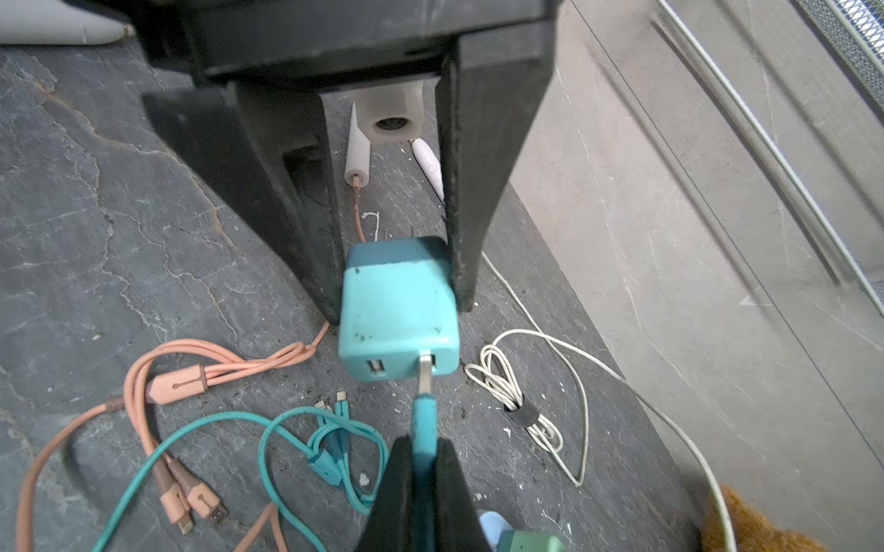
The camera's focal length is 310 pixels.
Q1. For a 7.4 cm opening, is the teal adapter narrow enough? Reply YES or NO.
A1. YES.

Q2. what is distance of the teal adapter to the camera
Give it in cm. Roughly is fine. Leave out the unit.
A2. 10

